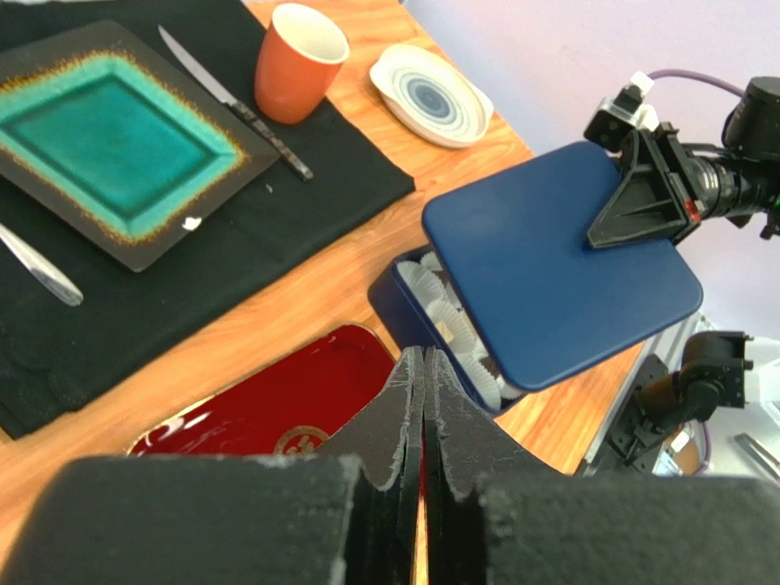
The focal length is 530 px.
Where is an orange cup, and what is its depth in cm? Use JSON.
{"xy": [305, 49], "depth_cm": 56.4}
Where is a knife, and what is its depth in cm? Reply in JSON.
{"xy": [193, 66], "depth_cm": 56.9}
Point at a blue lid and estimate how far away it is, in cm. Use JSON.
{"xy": [565, 301], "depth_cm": 40.1}
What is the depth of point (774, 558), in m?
0.029
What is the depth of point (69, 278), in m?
0.396
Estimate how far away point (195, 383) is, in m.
0.414
